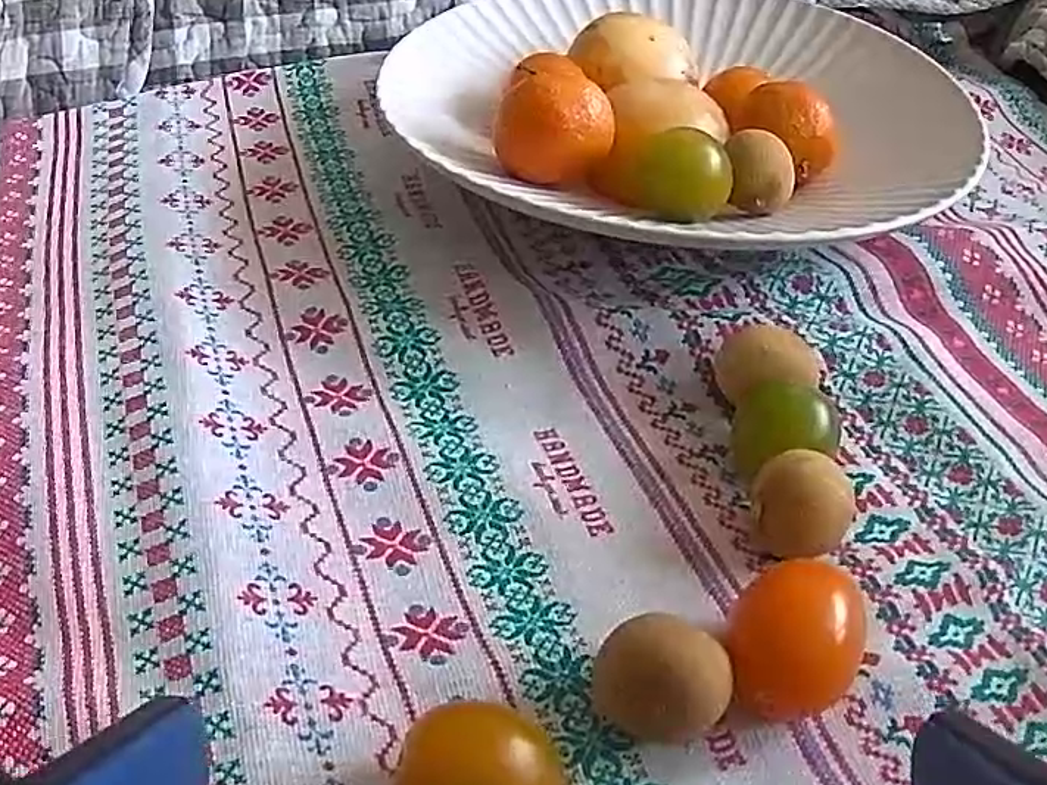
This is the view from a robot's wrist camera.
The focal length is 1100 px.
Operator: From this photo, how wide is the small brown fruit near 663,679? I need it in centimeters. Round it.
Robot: About 3 cm.
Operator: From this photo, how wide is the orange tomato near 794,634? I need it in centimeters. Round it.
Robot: About 3 cm.
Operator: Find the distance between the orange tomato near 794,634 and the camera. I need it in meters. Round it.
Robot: About 0.22 m.
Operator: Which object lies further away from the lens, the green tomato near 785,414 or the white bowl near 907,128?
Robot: The white bowl.
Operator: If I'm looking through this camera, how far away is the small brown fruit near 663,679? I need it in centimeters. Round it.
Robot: About 22 cm.
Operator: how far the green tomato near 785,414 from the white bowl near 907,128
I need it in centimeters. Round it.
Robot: About 16 cm.
